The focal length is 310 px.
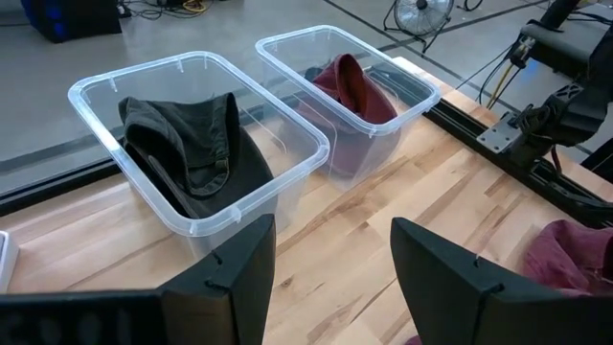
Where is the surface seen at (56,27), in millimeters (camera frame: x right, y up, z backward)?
(-1722, 1006, -2088)

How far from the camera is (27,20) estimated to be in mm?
2263

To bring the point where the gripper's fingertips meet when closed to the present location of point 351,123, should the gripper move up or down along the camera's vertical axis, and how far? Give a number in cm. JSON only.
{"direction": "up", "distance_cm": 8.3}

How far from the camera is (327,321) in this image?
36.2 cm

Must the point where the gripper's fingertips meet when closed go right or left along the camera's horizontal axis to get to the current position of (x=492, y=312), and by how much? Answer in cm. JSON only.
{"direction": "right", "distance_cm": 2.4}

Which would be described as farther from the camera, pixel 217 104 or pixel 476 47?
pixel 476 47

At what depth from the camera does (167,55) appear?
230.8cm

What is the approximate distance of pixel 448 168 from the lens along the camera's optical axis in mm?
582

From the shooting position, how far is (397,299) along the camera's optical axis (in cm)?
39.3

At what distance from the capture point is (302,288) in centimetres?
38.2

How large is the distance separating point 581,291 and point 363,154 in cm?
34.9

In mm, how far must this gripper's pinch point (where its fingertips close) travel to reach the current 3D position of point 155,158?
251

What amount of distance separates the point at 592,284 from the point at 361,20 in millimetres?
3543

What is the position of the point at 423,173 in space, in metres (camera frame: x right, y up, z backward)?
(0.208, 0.002, -0.561)

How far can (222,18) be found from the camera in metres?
2.883

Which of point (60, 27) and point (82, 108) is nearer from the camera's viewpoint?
point (82, 108)

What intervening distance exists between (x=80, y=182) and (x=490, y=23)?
4.901 metres

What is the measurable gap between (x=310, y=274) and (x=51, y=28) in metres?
2.666

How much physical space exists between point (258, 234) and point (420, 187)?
1.626ft

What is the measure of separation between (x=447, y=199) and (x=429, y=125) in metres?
0.207

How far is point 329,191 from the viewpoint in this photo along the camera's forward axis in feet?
1.622

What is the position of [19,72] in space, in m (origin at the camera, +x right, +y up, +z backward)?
(-1.782, 0.633, -1.891)

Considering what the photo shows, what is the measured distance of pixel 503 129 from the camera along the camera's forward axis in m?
0.654

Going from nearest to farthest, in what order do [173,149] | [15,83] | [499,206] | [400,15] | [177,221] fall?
[177,221]
[173,149]
[499,206]
[15,83]
[400,15]

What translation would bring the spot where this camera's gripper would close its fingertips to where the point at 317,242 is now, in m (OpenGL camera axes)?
(0.001, -0.075, -0.320)

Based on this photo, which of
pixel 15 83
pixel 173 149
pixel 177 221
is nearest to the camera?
pixel 177 221

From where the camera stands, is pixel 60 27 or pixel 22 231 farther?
pixel 60 27
